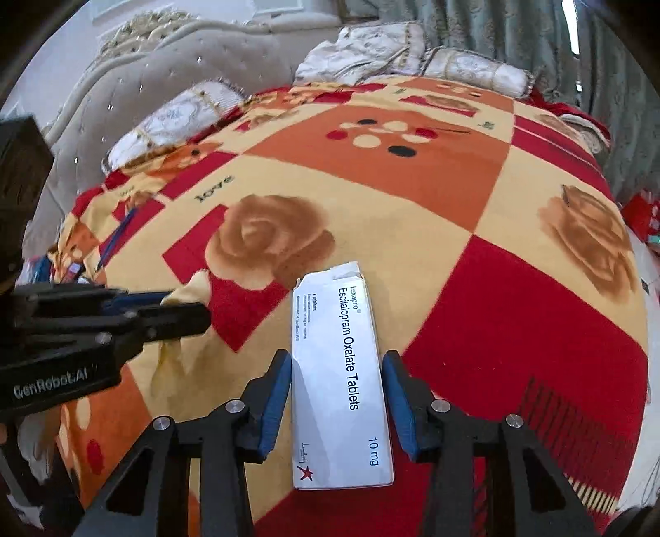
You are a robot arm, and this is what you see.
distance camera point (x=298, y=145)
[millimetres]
306 millimetres
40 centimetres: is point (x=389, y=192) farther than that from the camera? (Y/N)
N
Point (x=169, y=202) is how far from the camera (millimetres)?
290 millimetres
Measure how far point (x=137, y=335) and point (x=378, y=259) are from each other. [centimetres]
15.0 centimetres
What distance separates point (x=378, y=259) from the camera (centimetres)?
17.2 centimetres
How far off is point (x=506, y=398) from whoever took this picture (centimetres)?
10.7 centimetres
